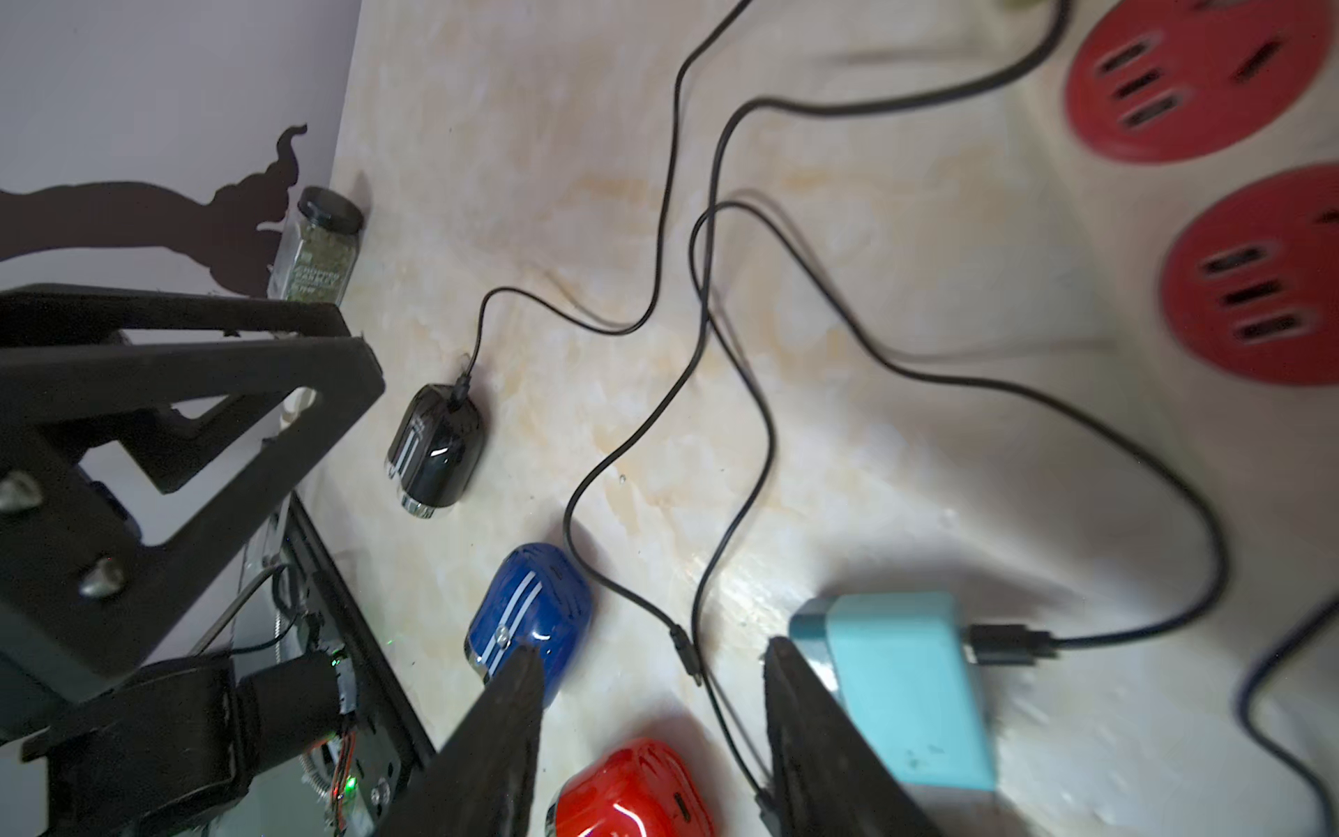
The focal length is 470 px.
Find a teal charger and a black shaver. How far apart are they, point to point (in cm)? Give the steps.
Teal charger: pixel (906, 688), depth: about 12.5 cm
Black shaver: pixel (434, 448), depth: about 26.6 cm
Difference across the image: about 19.7 cm
Depth difference = 26.6 - 12.5 = 14.1 cm
Total distance = sqrt(difference across the image^2 + depth difference^2) = sqrt(19.7^2 + 14.1^2) = 24.2 cm
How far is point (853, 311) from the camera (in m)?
0.159
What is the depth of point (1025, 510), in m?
0.131
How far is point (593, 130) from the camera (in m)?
0.236
